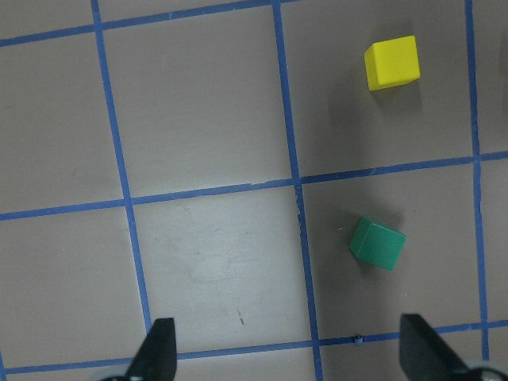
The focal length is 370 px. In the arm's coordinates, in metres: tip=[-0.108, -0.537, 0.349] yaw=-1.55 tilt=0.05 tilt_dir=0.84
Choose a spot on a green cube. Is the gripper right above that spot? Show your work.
Green cube: pixel (376, 244)
Where the gripper would land: (277, 213)
Offset right in the image ≈ 0.123 m
Offset up in the image ≈ -0.035 m
Image right, in the arm's axes = (cos(yaw), sin(yaw)) = (cos(-1.55), sin(-1.55)) = (0.021, -1.000)
Image up, in the arm's axes = (-sin(yaw), cos(yaw)) = (1.000, 0.021)
Move = offset right · image right + offset up · image up = 0.123 · (0.021, -1.000) + (-0.035) · (1.000, 0.021) = (-0.032, -0.124) m
Goal = tip + move = (-0.108, -0.537) + (-0.032, -0.124) = (-0.140, -0.661) m
Distance to move = √((-0.032)² + (-0.124)²) = 0.128 m
Lined up (within 0.02 m)? 0.128 ≥ 0.02, so no
